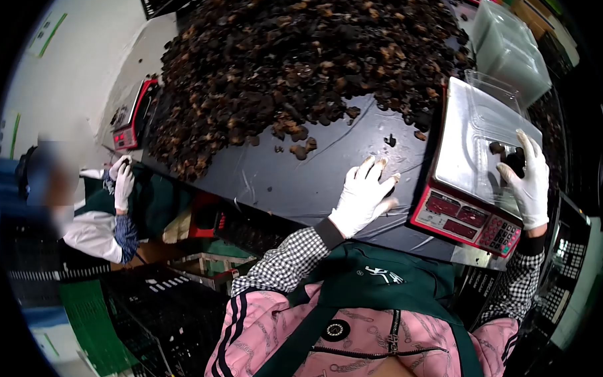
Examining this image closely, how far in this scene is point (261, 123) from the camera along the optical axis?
47.6 centimetres

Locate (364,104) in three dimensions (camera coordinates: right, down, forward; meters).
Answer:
(0.145, -0.193, 0.427)

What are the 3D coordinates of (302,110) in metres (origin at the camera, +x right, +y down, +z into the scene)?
(0.002, -0.176, 0.435)

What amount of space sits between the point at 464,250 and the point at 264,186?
1.671 feet

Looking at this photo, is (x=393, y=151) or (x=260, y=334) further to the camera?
(x=393, y=151)

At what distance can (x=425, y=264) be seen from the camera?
0.38 m

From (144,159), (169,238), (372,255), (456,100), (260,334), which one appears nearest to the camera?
(260,334)

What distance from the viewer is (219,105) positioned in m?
0.46

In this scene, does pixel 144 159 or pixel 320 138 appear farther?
pixel 144 159

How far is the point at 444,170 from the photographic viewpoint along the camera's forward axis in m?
0.28

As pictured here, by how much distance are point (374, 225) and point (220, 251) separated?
137.6 cm

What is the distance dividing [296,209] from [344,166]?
14.6 centimetres

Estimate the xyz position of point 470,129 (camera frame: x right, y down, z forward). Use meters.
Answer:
(0.311, -0.108, 0.266)

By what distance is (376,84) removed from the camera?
399mm

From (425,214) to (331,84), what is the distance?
1.140 ft

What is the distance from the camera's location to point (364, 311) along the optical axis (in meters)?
0.21

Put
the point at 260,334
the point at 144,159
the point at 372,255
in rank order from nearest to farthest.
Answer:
1. the point at 260,334
2. the point at 372,255
3. the point at 144,159

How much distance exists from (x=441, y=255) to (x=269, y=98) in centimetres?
52.8

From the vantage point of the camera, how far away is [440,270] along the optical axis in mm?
371

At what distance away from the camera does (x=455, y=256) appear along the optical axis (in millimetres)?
347

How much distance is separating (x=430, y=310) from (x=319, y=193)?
0.32 meters

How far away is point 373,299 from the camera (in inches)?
8.87
